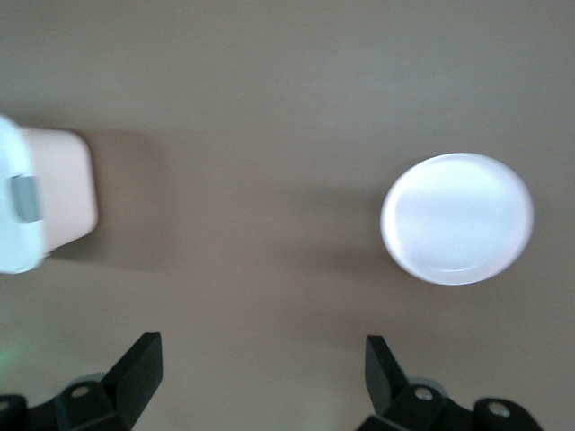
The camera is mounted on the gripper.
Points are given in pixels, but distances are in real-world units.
Prompt: Please give distance of point (168, 277) from point (389, 105). Tell me briefly.
Response: Best guess: 47.7 cm.

Prompt: Which one is more in the foreground, point (389, 105) or point (72, 143)? Tell me briefly.
Response: Point (389, 105) is nearer.

Prompt: Is point (507, 271) less than 100 cm out from the lens? Yes or no?
Response: Yes.

Prompt: So how far is point (165, 401) from point (281, 165)? Tell me briefly.
Response: I'd say 54.5 cm.

Prompt: dist point (507, 271) to point (72, 143)? Tell me briefly.
Response: I get 71.6 cm.

Prompt: How do point (281, 165) and point (168, 277) compare, which is closer to the camera? Tell me briefly.
Response: Point (281, 165), it seems.

Prompt: What's the camera's distance to point (165, 401)? Tell me briefly.
Response: 70.7 cm.

Prompt: How far away does point (108, 292) sit from the point where this was shot? Tell me briefly.
Response: The camera is 68.4 cm from point (108, 292).

